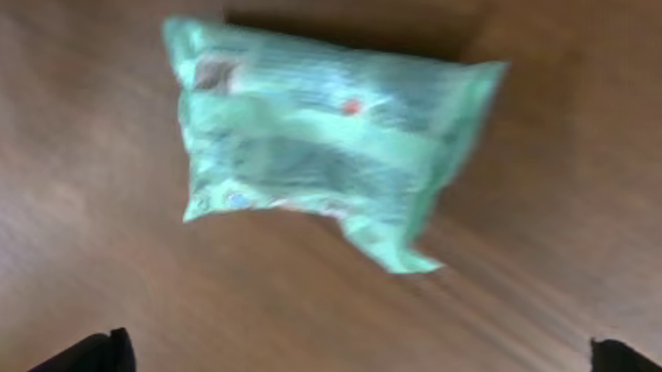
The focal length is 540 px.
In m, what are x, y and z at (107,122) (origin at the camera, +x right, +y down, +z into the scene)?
(-0.107, -0.031, 0.259)

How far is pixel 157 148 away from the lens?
25.4 centimetres

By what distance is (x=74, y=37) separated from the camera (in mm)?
251

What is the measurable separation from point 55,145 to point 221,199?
0.114 meters

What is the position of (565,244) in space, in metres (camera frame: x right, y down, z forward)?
(0.090, 0.022, 0.201)

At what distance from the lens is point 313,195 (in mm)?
205

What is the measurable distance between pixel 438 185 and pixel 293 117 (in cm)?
6.1

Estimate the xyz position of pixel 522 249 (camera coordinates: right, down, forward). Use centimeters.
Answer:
(7.6, 2.5, 20.8)

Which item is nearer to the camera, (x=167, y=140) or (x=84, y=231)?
(x=167, y=140)

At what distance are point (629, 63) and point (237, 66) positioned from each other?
0.137 meters

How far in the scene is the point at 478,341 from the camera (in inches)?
8.93

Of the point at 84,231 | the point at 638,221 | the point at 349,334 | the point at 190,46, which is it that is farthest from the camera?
the point at 84,231

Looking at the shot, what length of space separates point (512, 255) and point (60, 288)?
24.8cm

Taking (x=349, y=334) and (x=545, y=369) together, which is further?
(x=349, y=334)

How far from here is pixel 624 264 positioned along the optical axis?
0.196 metres

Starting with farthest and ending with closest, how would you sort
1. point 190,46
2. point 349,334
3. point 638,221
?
1. point 349,334
2. point 190,46
3. point 638,221

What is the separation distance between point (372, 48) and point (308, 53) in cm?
2.7

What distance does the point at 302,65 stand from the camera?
0.630 ft

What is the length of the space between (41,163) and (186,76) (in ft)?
0.398

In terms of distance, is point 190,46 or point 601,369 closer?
point 601,369

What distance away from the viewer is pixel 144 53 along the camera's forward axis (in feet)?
0.790

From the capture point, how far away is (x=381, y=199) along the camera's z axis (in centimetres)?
20.0

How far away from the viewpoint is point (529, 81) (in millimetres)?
188
